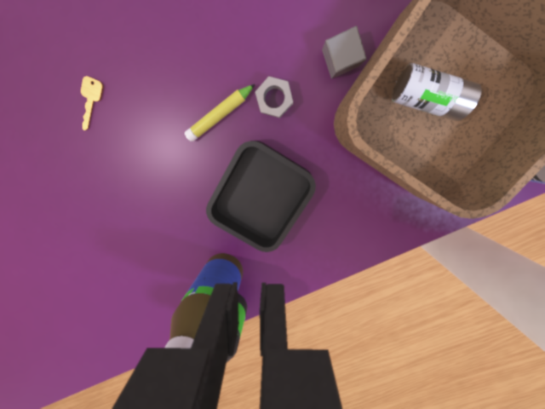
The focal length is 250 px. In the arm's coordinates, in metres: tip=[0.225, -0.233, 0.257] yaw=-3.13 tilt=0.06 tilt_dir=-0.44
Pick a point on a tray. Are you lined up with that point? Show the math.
Tray: pixel (261, 196)
Spot straight below the gripper: (274, 200)
Error right in the picture ≈ -0.015 m
Error up in the picture ≈ 0.004 m
Picture right, in the arm's axes = (cos(yaw), sin(yaw)) = (cos(-3.13), sin(-3.13)) = (-1.000, -0.012)
Picture up, in the arm's axes = (-sin(yaw), cos(yaw)) = (0.012, -1.000)
Move = error right × picture right + error up × picture up = -0.015 × (-1.000, -0.012) + 0.004 × (0.012, -1.000) = (0.015, -0.004) m
New position = tip + move = (0.225, -0.233) + (0.015, -0.004) = (0.240, -0.237) m
Length of the move = √(0.015² + (-0.004)²) = 0.016 m
Lined up (within 0.02 m)? 0.016 < 0.02, so yes
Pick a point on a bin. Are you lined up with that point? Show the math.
Bin: pixel (473, 145)
Spot straight below the gripper: (274, 200)
Error right in the picture ≈ 0.198 m
Error up in the picture ≈ 0.060 m
Picture right, in the arm's axes = (cos(yaw), sin(yaw)) = (cos(-3.13), sin(-3.13)) = (-1.000, -0.012)
Picture up, in the arm's axes = (-sin(yaw), cos(yaw)) = (0.012, -1.000)
Move = error right × picture right + error up × picture up = 0.198 × (-1.000, -0.012) + 0.060 × (0.012, -1.000) = (-0.197, -0.062) m
New position = tip + move = (0.225, -0.233) + (-0.197, -0.062) = (0.028, -0.295) m
Length of the move = √((-0.197)² + (-0.062)²) = 0.207 m
Lined up (within 0.02 m)? 0.207 ≥ 0.02, so no
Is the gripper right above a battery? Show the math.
Battery: pixel (436, 92)
Spot straight below the gripper: (274, 200)
Error right in the picture ≈ 0.138 m
Error up in the picture ≈ 0.104 m
Picture right, in the arm's axes = (cos(yaw), sin(yaw)) = (cos(-3.13), sin(-3.13)) = (-1.000, -0.012)
Picture up, in the arm's axes = (-sin(yaw), cos(yaw)) = (0.012, -1.000)
Move = error right × picture right + error up × picture up = 0.138 × (-1.000, -0.012) + 0.104 × (0.012, -1.000) = (-0.137, -0.106) m
New position = tip + move = (0.225, -0.233) + (-0.137, -0.106) = (0.088, -0.339) m
Length of the move = √((-0.137)² + (-0.106)²) = 0.173 m
Lined up (within 0.02 m)? 0.173 ≥ 0.02, so no
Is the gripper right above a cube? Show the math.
Cube: pixel (344, 52)
Spot straight below the gripper: (274, 200)
Error right in the picture ≈ 0.062 m
Error up in the picture ≈ 0.138 m
Picture right, in the arm's axes = (cos(yaw), sin(yaw)) = (cos(-3.13), sin(-3.13)) = (-1.000, -0.012)
Picture up, in the arm's axes = (-sin(yaw), cos(yaw)) = (0.012, -1.000)
Move = error right × picture right + error up × picture up = 0.062 × (-1.000, -0.012) + 0.138 × (0.012, -1.000) = (-0.060, -0.139) m
New position = tip + move = (0.225, -0.233) + (-0.060, -0.139) = (0.165, -0.372) m
Length of the move = √((-0.060)² + (-0.139)²) = 0.151 m
Lined up (within 0.02 m)? 0.151 ≥ 0.02, so no
